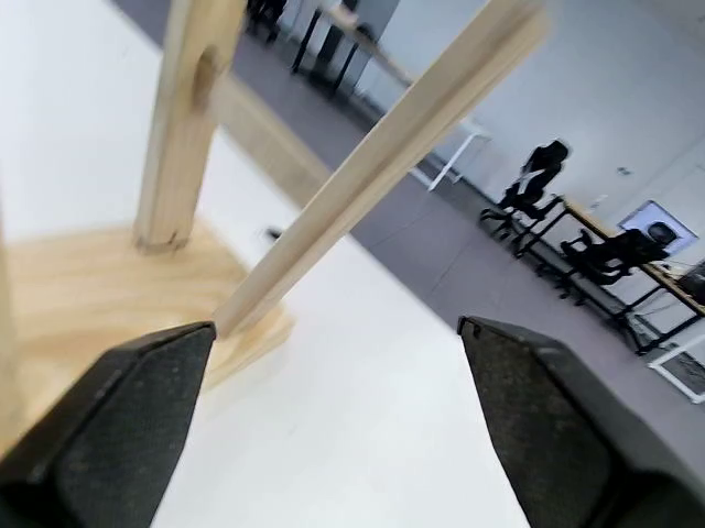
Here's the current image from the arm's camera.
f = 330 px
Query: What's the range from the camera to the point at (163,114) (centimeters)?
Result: I'd estimate 18.4 centimeters.
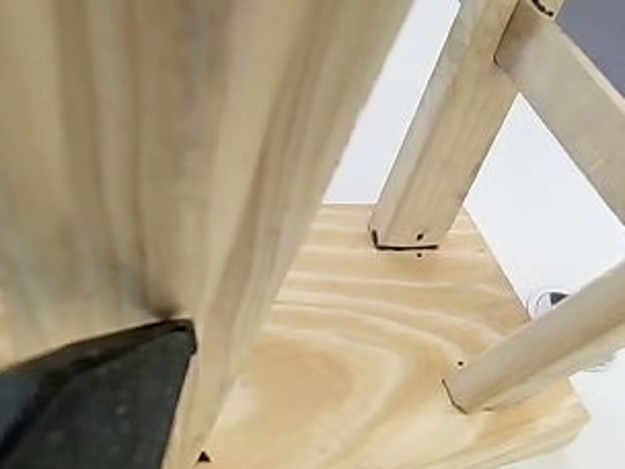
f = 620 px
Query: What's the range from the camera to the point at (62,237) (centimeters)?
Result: I'd estimate 9.2 centimeters.
